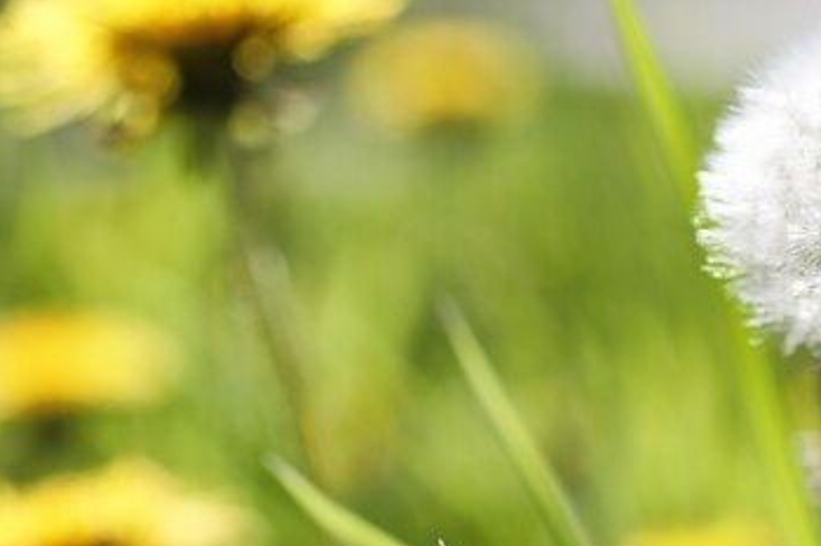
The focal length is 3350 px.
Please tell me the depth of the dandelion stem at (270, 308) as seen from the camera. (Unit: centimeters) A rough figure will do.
33
